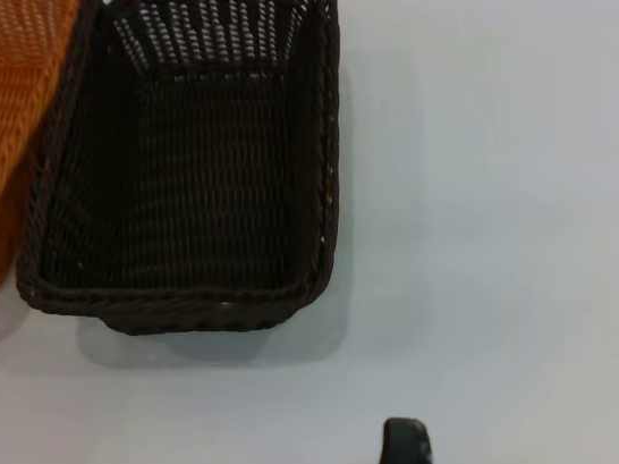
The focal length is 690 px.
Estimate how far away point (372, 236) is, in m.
0.545
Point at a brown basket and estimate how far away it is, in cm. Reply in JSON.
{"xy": [183, 210], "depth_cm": 56.4}
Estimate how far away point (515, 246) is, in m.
0.532
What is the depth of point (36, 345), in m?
0.520
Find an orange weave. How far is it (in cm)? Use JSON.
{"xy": [22, 34], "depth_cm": 65.2}
